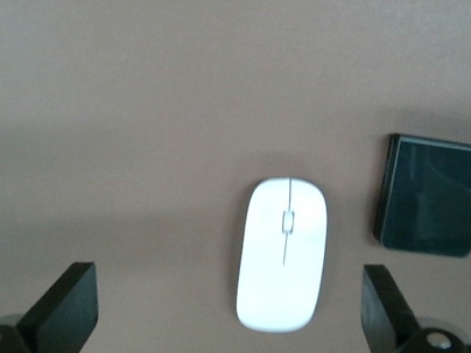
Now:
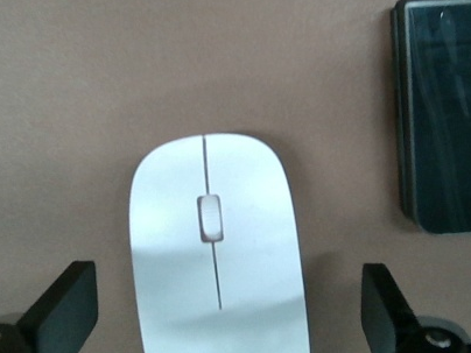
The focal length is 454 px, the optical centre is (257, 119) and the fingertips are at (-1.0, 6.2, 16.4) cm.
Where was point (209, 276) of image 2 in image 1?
[281, 249]
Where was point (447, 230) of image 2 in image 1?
[394, 248]
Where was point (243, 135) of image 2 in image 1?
[309, 183]
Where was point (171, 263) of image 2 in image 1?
[265, 239]
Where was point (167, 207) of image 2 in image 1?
[267, 212]
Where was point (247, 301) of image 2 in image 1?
[296, 264]
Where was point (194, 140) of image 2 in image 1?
[285, 180]
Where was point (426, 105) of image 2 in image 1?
[398, 188]
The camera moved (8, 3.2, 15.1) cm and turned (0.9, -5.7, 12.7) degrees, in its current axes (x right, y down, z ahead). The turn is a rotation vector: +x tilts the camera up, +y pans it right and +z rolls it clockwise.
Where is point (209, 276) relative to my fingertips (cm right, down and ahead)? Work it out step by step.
Same point in image 1: (281, 249)
Lens distortion: small
With the camera's turn undone = (281, 249) rotated by (-0.9, 5.7, -12.7) degrees = (356, 245)
Parallax in x = 356 - 209 = 147 px
Pixels from centre = 356 - 257 = 99 px
Depth = (focal length × move right - pixels from centre × move ahead) / parallax = (454 × 8 - 99 × 15.1) / 147 = (3632 - 1494.9) / 147 = 2137.1 / 147 = 14.5 cm
Right of the camera = (x - centre x) × depth / focal length = (209 - 257) × 14.5 / 454 = -1.5 cm
Down from the camera = (y - centre y) × depth / focal length = (276 - 119) × 14.5 / 454 = 5.0 cm
Offset = (right, down, depth) - fingertips = (-1.5, 5.0, 14.5) - (-1.0, 6.2, 16.4) = (-0.5, -1.2, -1.9) cm
Is that point where the fingertips would close? maybe
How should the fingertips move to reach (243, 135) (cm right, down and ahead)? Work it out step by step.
Same point in image 1: (309, 183)
Lens distortion: small
With the camera's turn undone = (309, 183) rotated by (-0.9, 5.7, -12.7) degrees = (369, 173)
Parallax in x = 369 - 243 = 126 px
Pixels from centre = 369 - 257 = 112 px
Depth = (focal length × move right - pixels from centre × move ahead) / parallax = (454 × 8 - 112 × 15.1) / 126 = (3632 - 1691.2) / 126 = 1940.8 / 126 = 15.4 cm
Right of the camera = (x - centre x) × depth / focal length = (243 - 257) × 15.4 / 454 = -0.5 cm
Down from the camera = (y - centre y) × depth / focal length = (135 - 119) × 15.4 / 454 = 0.5 cm
Offset = (right, down, depth) - fingertips = (-0.5, 0.5, 15.4) - (-1.0, 6.2, 16.4) = (0.5, -5.7, -1.0) cm
Is that point where the fingertips would close? no
